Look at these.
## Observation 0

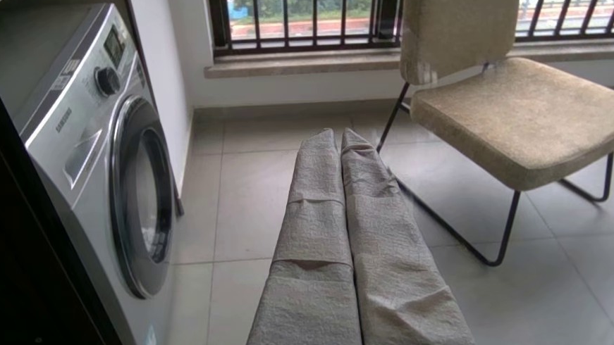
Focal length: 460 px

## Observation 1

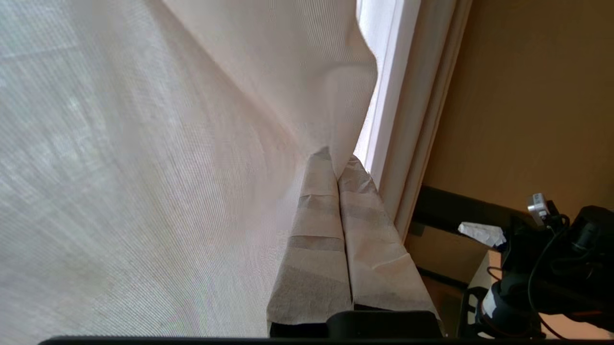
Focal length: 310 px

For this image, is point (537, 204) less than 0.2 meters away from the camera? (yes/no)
no
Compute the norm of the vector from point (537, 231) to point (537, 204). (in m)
about 0.06 meters
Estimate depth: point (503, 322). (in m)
about 0.59 meters
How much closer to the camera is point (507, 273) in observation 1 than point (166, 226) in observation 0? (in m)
0.69 meters
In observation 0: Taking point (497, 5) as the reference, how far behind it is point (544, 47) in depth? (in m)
about 0.48 meters
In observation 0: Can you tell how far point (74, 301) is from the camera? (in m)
about 0.53 meters
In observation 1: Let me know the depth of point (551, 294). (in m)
about 0.52 meters
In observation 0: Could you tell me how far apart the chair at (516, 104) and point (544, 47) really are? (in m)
about 0.78 meters
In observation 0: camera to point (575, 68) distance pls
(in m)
about 2.14 meters
